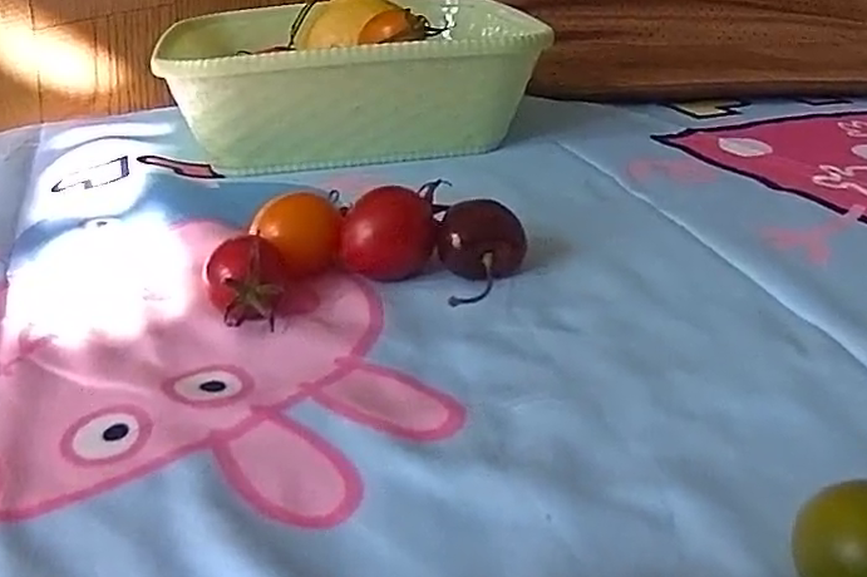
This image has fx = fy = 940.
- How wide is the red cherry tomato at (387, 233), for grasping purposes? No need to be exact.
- 28 mm
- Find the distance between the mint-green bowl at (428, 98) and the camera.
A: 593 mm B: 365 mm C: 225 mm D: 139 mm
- B: 365 mm
